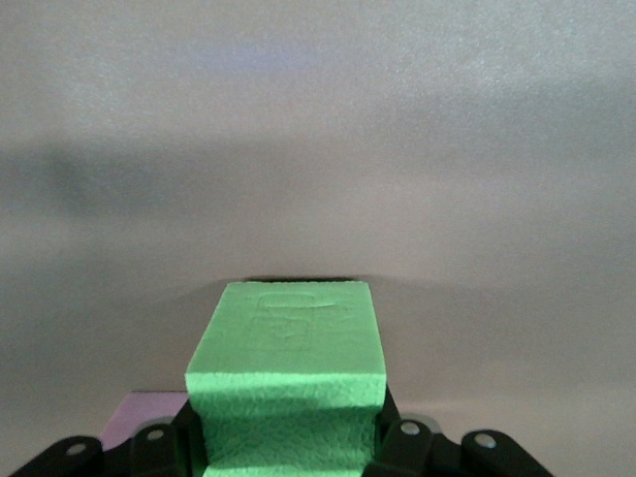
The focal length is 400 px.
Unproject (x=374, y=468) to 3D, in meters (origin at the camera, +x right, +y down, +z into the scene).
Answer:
(0.013, 0.052, 0.089)

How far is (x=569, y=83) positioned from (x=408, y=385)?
150mm

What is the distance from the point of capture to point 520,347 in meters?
0.190

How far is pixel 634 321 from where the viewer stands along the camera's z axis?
0.608 feet

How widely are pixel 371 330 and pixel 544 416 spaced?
0.136m

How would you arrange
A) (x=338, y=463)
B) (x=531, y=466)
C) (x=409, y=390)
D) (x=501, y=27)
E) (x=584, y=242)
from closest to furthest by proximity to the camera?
(x=531, y=466) → (x=338, y=463) → (x=501, y=27) → (x=584, y=242) → (x=409, y=390)

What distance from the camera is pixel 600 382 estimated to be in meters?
0.196

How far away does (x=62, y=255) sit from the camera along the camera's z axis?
0.179m

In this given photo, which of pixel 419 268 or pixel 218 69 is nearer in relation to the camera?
pixel 218 69

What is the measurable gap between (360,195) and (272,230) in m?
0.041

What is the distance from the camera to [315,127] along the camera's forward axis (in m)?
0.160

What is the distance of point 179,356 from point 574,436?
0.209 meters

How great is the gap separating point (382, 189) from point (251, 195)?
55 mm

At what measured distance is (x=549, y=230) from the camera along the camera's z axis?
17.2 cm

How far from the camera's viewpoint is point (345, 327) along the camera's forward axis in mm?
135

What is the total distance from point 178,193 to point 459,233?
12.2 cm

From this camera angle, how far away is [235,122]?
0.159m

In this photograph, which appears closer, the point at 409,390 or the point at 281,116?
the point at 281,116

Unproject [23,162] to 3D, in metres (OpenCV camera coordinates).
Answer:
(-0.123, -0.032, 0.166)

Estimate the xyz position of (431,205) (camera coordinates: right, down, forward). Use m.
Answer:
(0.048, -0.014, 0.169)

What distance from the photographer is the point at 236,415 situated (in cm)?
11.9

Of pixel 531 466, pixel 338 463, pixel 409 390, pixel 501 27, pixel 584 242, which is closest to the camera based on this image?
pixel 531 466

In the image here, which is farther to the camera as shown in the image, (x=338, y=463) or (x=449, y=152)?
(x=449, y=152)
